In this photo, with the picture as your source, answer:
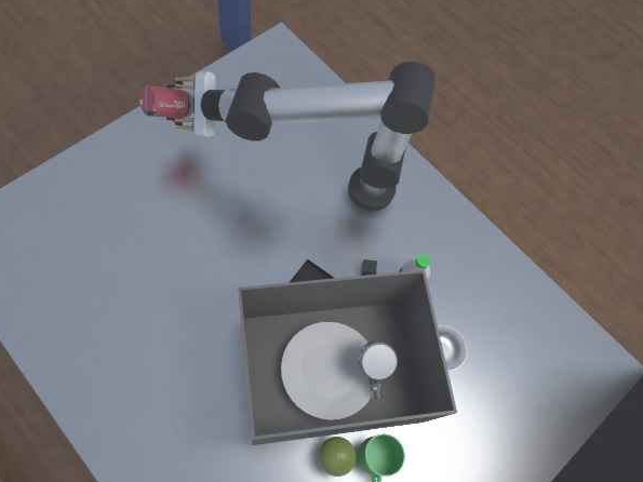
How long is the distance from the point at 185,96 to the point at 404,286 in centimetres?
71.2

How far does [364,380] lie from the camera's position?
1220mm

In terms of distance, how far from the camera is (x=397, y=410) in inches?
47.75

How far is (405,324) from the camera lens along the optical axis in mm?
1267

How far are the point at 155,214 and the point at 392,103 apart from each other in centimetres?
67.6

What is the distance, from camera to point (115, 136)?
4.686 ft

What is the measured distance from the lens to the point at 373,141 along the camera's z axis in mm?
1295

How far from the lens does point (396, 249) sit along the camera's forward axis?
1.39 m

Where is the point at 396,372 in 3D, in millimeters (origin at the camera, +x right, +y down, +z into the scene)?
(179, 316, 1249)

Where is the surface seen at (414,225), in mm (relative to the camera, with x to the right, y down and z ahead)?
(250, -41, 1424)

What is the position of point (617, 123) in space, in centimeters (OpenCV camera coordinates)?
(140.8, -55.5, 258.1)

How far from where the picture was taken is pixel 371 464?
1156 millimetres

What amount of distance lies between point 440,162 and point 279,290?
1486 mm

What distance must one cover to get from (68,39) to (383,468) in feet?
7.60

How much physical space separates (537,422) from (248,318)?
734mm

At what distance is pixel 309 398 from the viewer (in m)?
1.19

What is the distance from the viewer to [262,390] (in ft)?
3.92

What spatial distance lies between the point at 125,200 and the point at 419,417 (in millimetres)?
904
